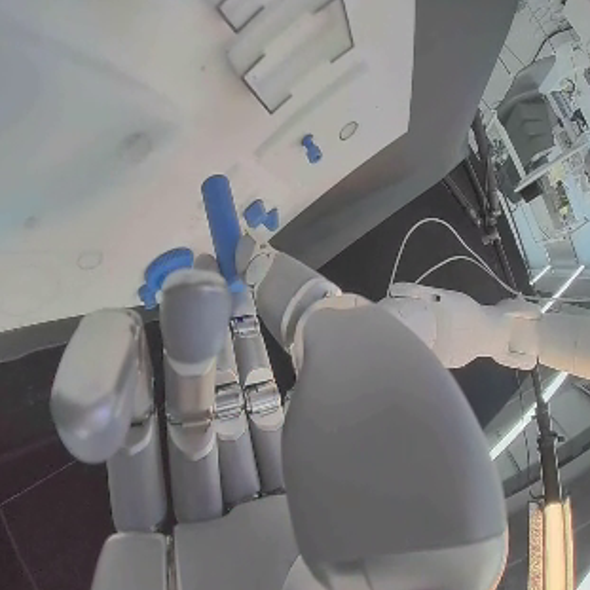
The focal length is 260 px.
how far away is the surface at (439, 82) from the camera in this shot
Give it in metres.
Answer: approx. 0.241m
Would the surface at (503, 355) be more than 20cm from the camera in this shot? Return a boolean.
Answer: true
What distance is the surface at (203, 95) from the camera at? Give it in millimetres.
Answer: approx. 142mm
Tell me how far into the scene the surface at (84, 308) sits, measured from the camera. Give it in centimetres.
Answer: approx. 23.3cm
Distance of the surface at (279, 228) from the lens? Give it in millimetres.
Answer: approx. 392mm
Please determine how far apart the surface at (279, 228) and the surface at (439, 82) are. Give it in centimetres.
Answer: approx. 27.2cm
